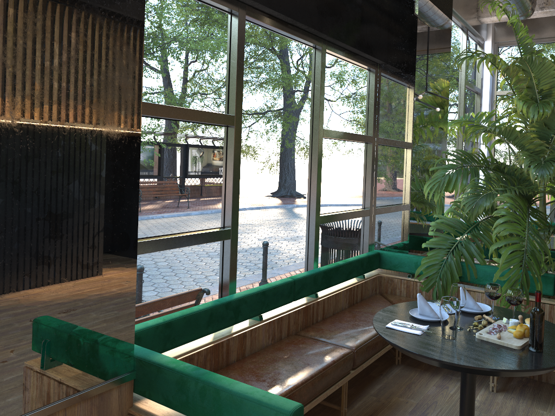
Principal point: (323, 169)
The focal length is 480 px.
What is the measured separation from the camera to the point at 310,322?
139 inches

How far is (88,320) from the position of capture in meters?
1.78

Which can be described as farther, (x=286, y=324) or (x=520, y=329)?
(x=286, y=324)

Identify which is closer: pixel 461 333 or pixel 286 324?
pixel 461 333

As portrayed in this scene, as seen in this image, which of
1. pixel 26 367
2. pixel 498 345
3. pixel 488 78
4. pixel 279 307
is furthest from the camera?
pixel 488 78

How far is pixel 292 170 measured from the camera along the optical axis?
3.60 m

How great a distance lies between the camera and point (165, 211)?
2609 mm

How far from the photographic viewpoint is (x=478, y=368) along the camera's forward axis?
2183 mm

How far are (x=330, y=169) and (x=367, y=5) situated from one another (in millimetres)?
1481

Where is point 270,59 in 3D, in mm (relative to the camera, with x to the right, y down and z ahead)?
(-369, -763, 3328)

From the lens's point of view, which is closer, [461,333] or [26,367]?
[26,367]

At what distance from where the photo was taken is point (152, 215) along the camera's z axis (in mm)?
2541

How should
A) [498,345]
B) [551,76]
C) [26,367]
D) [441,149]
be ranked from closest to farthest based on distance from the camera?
[26,367]
[498,345]
[551,76]
[441,149]

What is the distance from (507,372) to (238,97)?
6.86 ft

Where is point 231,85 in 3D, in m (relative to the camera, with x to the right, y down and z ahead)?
(-0.57, -0.52, 2.98)

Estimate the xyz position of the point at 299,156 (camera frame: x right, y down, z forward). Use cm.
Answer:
(-18, -10, 368)

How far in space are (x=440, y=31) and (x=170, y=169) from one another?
3.45 meters

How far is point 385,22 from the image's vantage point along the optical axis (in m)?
4.54

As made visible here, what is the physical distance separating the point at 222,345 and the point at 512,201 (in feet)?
8.23

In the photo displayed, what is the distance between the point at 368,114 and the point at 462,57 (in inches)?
128

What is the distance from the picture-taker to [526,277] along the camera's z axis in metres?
3.62

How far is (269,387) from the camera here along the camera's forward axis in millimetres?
2516

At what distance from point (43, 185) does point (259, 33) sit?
1.94 metres
